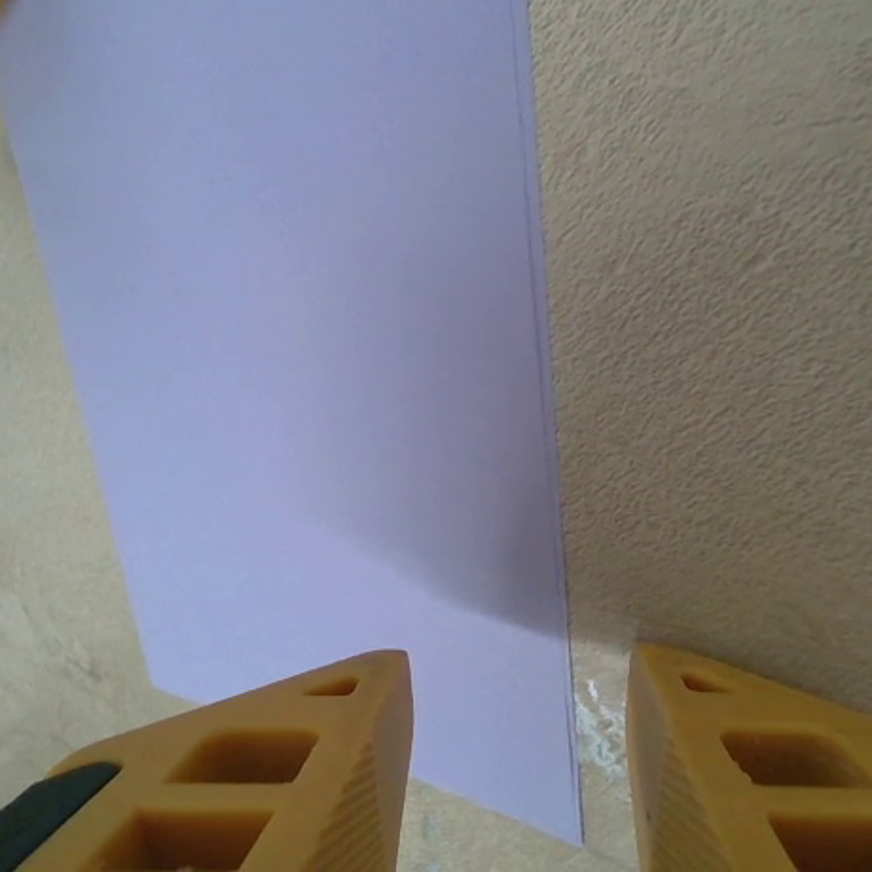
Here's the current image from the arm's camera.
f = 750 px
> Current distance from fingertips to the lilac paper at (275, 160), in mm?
74 millimeters from the fingertips.
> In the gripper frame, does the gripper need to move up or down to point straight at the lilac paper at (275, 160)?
Go up.
